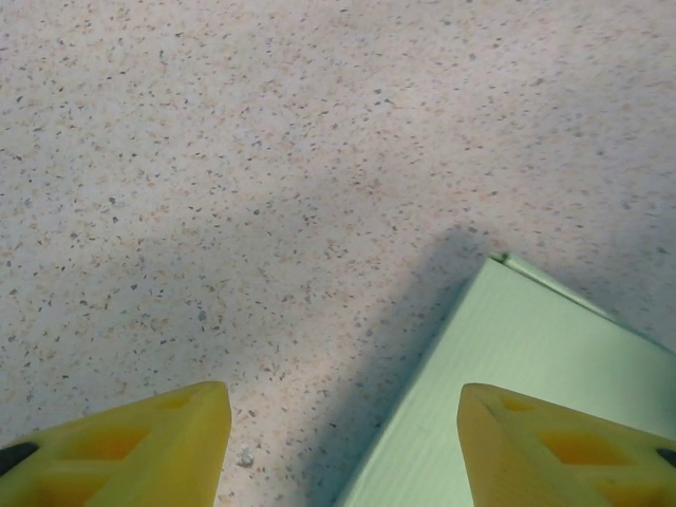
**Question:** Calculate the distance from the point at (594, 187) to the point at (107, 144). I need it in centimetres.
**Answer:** ~29.1 centimetres

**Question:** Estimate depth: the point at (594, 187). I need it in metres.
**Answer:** ~0.247 metres

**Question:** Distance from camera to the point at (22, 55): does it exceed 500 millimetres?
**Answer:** no

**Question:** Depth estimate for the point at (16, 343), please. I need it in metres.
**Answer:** ~0.200 metres

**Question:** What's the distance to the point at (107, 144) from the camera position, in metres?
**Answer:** ~0.237 metres

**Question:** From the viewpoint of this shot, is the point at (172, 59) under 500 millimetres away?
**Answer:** yes

